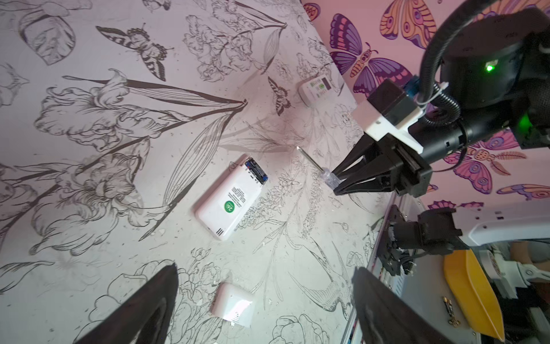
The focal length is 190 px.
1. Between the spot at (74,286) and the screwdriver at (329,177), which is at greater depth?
I think the screwdriver at (329,177).
